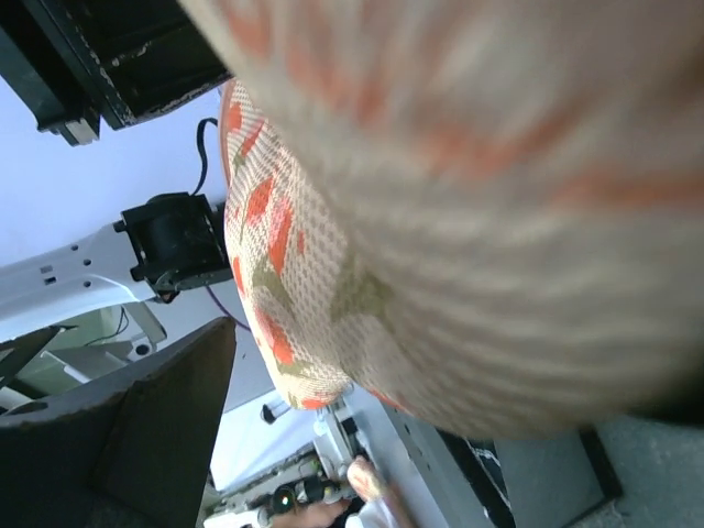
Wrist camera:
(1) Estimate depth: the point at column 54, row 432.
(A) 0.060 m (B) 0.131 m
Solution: (A) 0.060 m
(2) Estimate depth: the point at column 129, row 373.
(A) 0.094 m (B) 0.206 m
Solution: (A) 0.094 m
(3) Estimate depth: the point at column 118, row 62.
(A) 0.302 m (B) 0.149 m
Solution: (B) 0.149 m
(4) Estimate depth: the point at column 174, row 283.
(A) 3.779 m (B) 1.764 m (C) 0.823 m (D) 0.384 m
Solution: (D) 0.384 m
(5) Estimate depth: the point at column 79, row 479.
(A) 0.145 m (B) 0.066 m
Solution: (B) 0.066 m
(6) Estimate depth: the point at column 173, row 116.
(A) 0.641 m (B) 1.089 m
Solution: (A) 0.641 m
